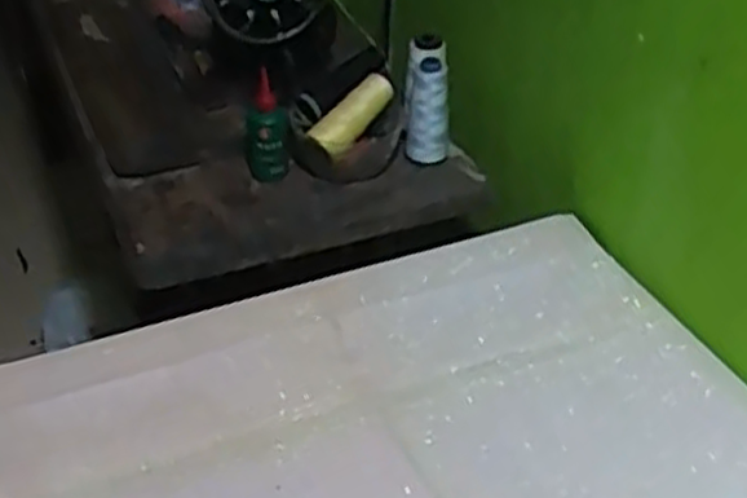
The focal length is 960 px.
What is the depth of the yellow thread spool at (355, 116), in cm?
102.1
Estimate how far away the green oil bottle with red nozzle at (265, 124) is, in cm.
99.9
